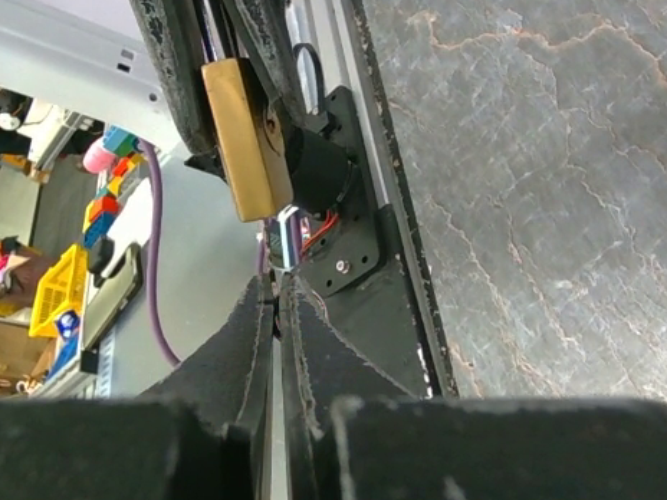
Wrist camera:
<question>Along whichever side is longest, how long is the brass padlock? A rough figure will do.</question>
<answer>30 millimeters</answer>
